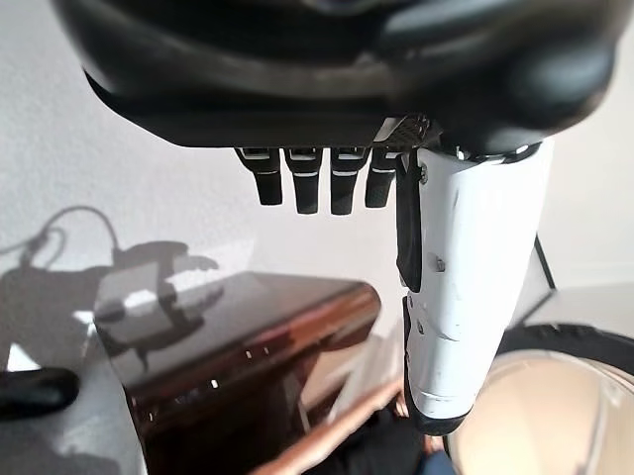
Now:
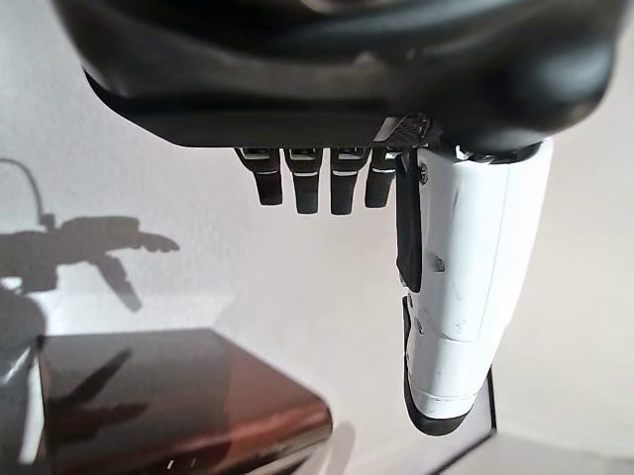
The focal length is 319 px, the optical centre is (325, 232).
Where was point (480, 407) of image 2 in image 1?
[534, 274]
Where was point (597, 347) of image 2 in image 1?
out of view
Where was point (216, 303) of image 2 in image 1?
[244, 247]
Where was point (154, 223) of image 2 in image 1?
[153, 189]
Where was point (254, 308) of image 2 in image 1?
[282, 242]
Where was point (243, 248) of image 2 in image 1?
[249, 189]
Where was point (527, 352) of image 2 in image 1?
[568, 206]
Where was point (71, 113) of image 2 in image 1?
[25, 105]
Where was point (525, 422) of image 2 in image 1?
[582, 273]
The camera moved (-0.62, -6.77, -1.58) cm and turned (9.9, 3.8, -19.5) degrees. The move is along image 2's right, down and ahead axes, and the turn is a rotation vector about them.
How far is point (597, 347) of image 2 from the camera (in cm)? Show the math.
Match in image 1: out of view, so can't triangulate
Depth by eye ≈ 121.3 cm
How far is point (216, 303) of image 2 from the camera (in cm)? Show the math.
Match in image 1: (244, 247)
Lens distortion: small
Without the rotation = (244, 247) rotated by (-9.9, -3.8, 19.5) degrees = (210, 270)
Disparity in y = 270 - 303 = -33 px
Pixels from centre = 270 - 232 = 38 px
Depth = (focal length × move down - pixels from centre × move ahead) / disparity = (319 × (-6.77) - 38 × (-1.58)) / (-33) = (-2159.63 - (-60.04)) / (-33) = -2099.59 / (-33) = 63.6 cm
